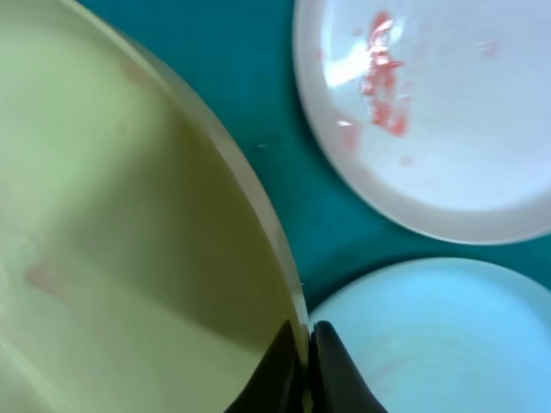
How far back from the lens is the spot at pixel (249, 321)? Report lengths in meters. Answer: The camera is 0.115 m from the spot at pixel (249, 321).
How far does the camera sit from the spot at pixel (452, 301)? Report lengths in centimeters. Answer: Roughly 19.1 cm.
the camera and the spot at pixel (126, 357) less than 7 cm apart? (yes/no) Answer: No.
